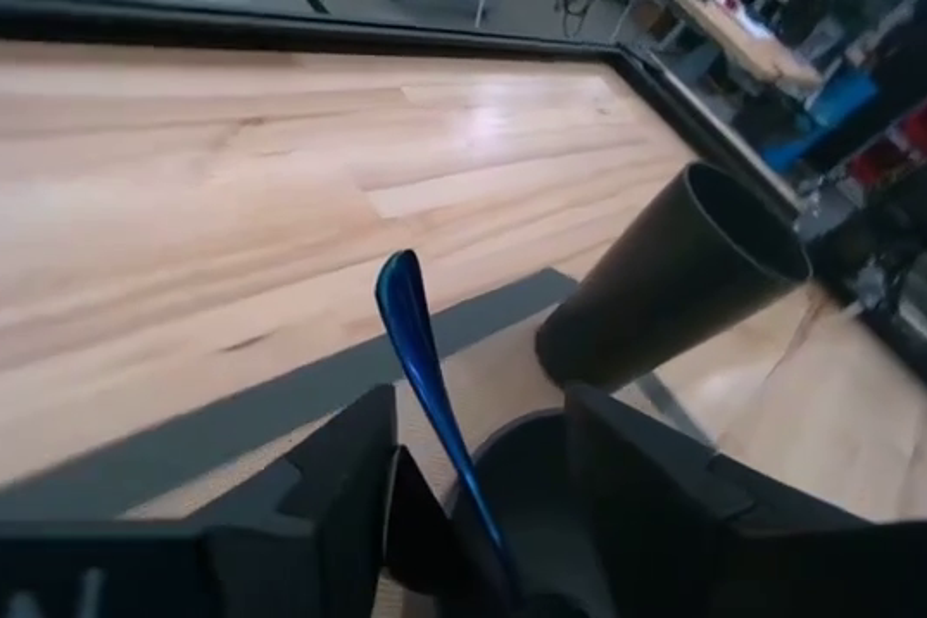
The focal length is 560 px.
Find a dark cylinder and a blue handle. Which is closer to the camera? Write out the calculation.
Dark cylinder: pixel (703, 261), depth ~ 24.1 cm
Blue handle: pixel (401, 294), depth ~ 13.7 cm
Depths: 13.7 < 24.1
Closer to the camera: blue handle
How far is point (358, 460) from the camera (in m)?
0.07
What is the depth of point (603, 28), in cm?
306.6
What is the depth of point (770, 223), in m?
0.28
